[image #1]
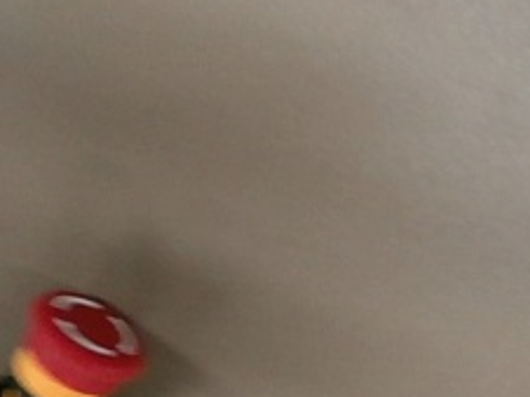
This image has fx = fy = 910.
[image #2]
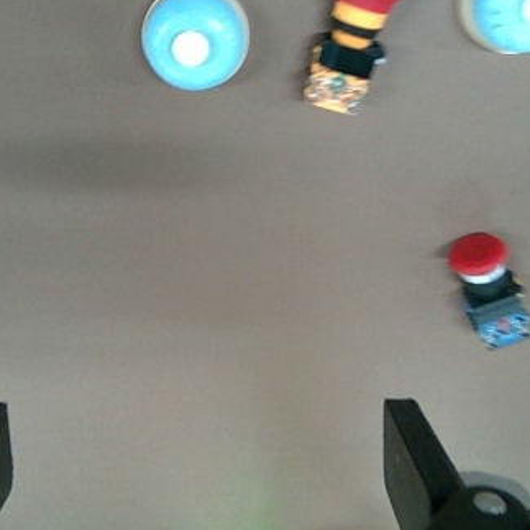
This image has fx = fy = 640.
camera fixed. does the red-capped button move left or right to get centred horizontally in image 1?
right

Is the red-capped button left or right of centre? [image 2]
right

